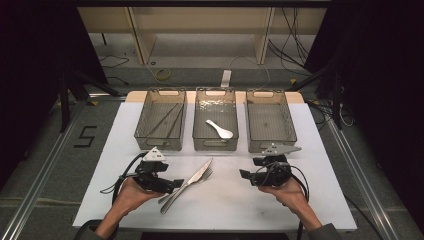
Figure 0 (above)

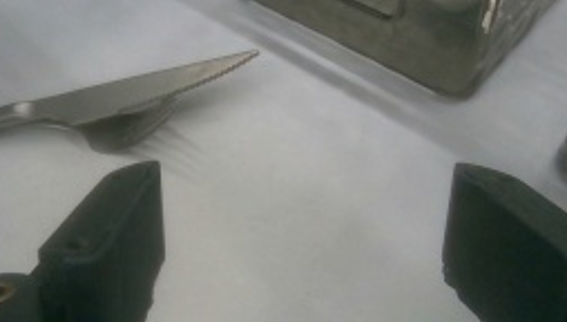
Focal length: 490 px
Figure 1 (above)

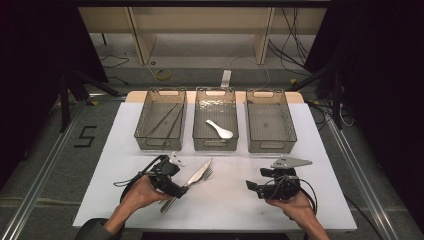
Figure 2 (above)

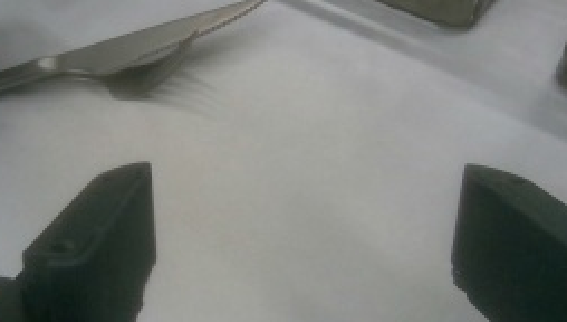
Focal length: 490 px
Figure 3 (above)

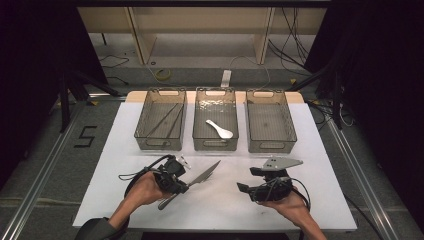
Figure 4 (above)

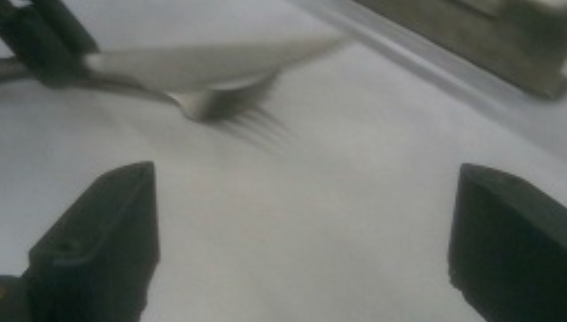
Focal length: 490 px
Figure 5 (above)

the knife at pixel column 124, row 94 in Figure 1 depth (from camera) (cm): 23.1
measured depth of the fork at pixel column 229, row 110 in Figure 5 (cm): 25.1
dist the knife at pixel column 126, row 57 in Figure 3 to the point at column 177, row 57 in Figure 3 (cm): 2.6
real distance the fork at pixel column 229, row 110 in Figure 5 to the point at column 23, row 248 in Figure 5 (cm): 11.8
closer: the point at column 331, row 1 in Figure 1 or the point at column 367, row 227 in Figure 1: point at column 367, row 227 in Figure 1
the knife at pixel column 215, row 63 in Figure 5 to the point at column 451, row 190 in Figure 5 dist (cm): 13.0
